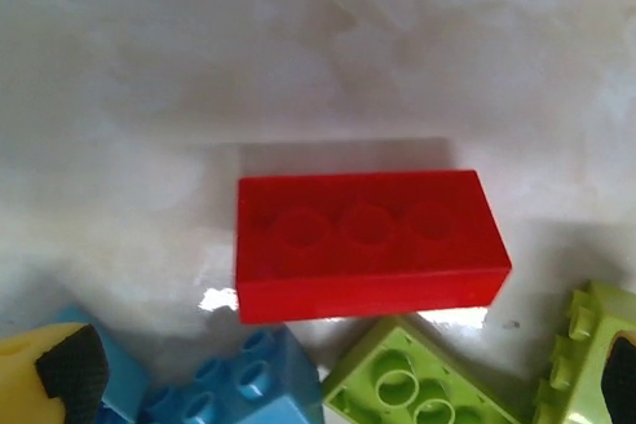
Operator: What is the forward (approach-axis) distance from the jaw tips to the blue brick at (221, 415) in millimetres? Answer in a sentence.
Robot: In the pointing direction, the distance still to close between the jaws and the blue brick at (221, 415) is 17 mm.
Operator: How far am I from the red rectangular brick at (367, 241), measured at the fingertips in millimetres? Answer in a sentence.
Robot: The distance from the fingertips to the red rectangular brick at (367, 241) is 31 mm.
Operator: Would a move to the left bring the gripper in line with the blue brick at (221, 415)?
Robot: yes
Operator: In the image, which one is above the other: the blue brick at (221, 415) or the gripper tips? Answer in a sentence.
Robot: In the image, the gripper tips are above the blue brick at (221, 415).
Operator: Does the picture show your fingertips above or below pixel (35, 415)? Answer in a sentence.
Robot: The fingertips appear above pixel (35, 415) in the picture.
